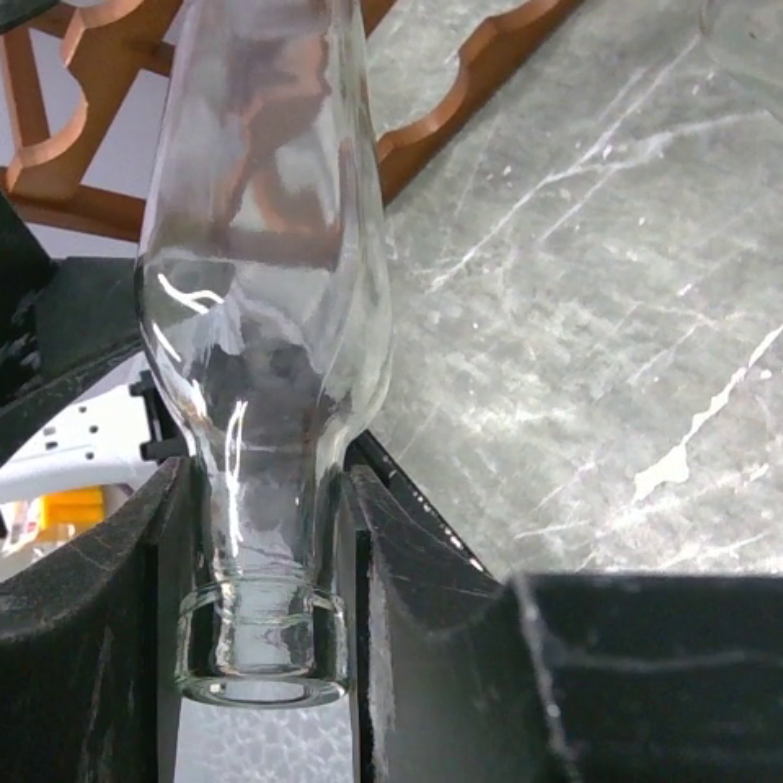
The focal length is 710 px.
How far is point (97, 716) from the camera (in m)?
0.074
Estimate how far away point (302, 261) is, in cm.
14.2
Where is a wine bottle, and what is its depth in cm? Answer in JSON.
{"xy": [266, 310], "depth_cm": 13.9}
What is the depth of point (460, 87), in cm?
45.8
